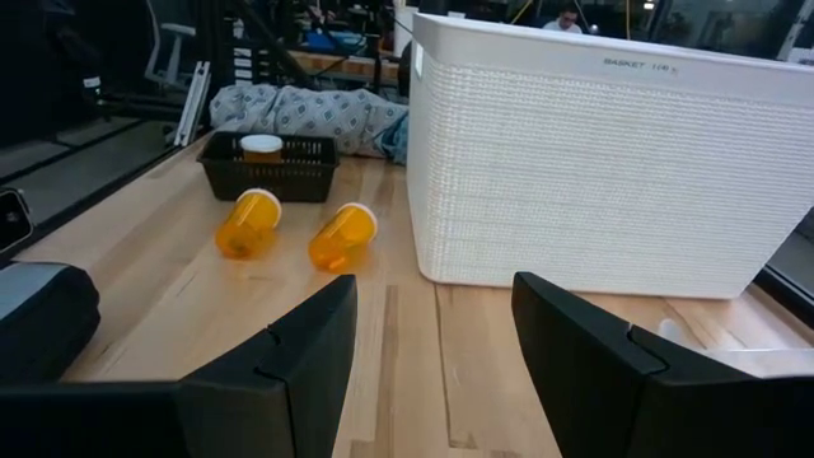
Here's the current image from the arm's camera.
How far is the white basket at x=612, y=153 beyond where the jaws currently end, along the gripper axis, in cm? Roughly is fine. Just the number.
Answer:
22
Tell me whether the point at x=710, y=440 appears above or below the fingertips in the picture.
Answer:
below
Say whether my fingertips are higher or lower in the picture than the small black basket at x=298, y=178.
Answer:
lower
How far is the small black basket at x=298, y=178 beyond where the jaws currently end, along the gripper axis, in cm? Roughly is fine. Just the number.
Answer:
37
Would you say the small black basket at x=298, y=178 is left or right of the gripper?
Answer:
left
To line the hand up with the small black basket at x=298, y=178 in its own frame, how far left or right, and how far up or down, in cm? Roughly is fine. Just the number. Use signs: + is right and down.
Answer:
[-13, 6]
